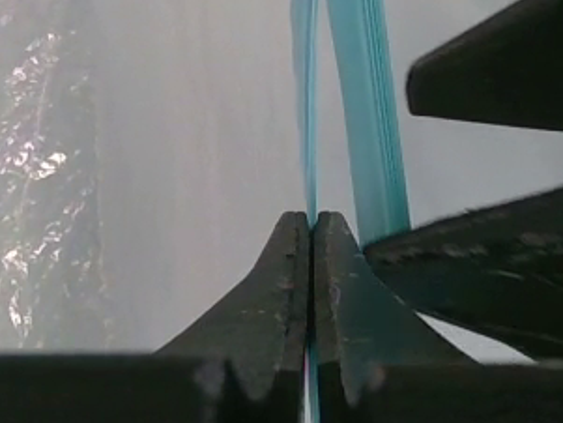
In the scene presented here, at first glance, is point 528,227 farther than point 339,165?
No

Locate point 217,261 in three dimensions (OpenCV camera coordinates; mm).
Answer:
(-27, 21, 323)

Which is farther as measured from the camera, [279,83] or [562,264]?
[279,83]

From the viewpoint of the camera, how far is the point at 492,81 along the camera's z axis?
164 millimetres

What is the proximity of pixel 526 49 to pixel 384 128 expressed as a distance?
0.04 m

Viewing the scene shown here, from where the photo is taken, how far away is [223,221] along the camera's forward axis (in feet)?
1.07

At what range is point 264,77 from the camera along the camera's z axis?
1.114 feet

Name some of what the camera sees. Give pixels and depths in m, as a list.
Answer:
- bag [184, 45]: 0.338 m

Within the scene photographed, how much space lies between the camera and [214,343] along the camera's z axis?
0.279ft

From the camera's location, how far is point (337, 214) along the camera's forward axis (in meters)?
0.14

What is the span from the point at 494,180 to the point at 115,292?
7.06 inches

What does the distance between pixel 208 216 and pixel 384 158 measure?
0.18 m

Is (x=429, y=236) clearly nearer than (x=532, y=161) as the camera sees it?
Yes

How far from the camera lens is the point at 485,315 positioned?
12.2 cm

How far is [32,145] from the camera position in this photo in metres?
0.32

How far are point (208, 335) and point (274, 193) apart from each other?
0.24 metres

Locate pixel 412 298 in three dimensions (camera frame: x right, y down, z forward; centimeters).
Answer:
(2.3, 1.5, 12.8)

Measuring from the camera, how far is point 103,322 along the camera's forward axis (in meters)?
0.32
